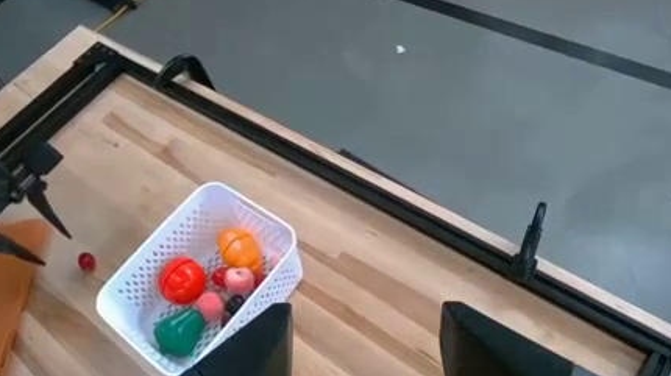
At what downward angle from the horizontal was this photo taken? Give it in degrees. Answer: 55°.
